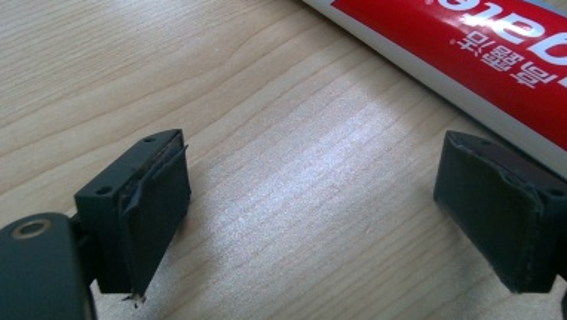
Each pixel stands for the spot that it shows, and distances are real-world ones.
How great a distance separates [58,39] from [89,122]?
4.5cm

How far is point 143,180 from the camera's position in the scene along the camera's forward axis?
2.73 inches

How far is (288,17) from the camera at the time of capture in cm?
13.5

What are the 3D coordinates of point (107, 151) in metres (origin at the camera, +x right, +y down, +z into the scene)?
(-0.060, -0.003, 0.110)

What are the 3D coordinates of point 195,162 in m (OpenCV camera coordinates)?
(-0.029, 0.001, 0.109)

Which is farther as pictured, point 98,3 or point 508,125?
point 98,3

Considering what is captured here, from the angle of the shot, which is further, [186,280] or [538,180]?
[186,280]

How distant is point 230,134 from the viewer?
0.11 meters

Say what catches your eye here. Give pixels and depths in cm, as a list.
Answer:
- tube (512,58): 8.9 cm

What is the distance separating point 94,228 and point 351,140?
8.0 centimetres

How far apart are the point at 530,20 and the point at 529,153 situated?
4.0 centimetres

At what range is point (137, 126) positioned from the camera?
0.374ft

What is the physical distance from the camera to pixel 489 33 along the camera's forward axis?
0.299 feet

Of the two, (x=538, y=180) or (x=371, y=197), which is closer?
(x=538, y=180)

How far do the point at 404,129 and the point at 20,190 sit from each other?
0.425 ft

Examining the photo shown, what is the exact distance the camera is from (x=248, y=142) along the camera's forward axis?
0.366ft

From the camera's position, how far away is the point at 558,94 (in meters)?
0.08

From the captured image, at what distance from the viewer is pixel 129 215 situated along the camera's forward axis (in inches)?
2.53
